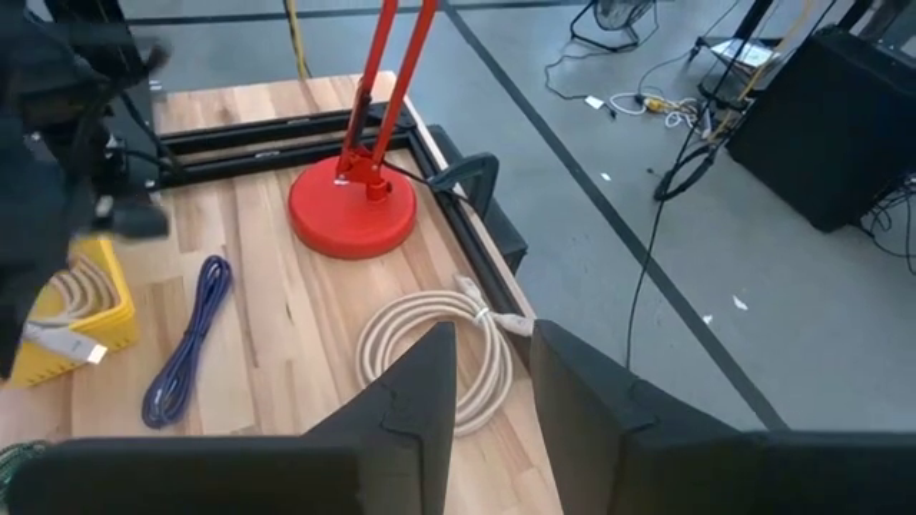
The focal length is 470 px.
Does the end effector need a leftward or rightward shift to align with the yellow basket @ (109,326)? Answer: Left, no doubt.
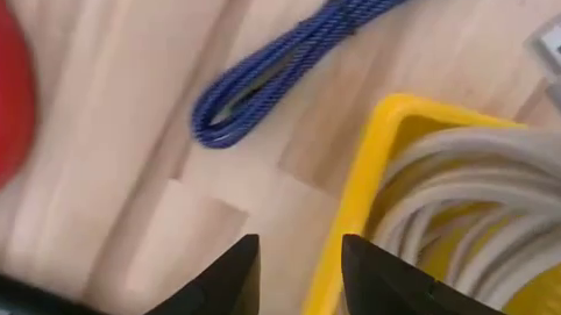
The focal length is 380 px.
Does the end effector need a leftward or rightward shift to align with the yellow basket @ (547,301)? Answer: Right, no doubt.
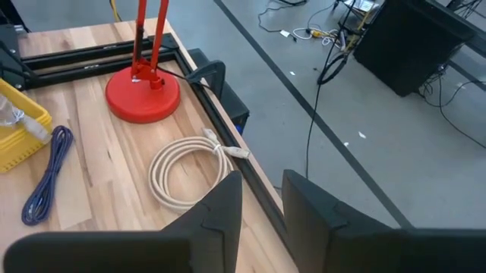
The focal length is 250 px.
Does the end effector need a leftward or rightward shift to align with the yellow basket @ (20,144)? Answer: Left, no doubt.
